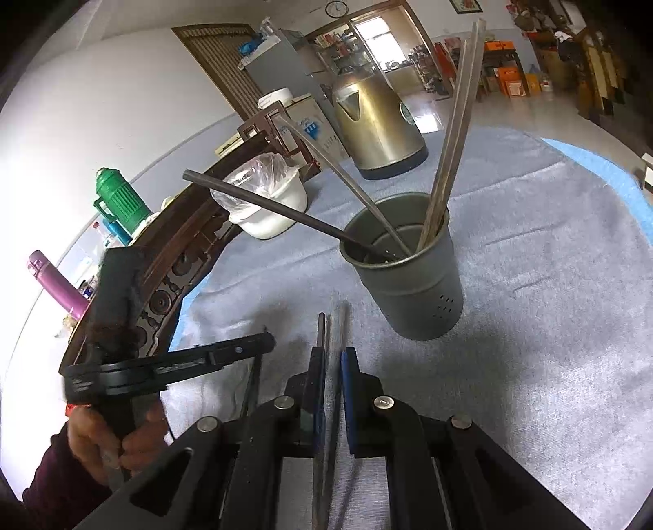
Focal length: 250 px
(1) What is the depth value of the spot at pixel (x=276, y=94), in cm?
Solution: 171.2 cm
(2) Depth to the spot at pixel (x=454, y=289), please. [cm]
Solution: 17.5 cm
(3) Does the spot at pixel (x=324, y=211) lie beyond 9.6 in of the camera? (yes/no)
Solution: yes
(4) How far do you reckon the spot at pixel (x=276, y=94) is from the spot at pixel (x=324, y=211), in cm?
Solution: 206.1 cm
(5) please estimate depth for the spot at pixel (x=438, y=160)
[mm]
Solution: 403 mm
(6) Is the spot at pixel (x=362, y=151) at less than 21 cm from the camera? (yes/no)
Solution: no
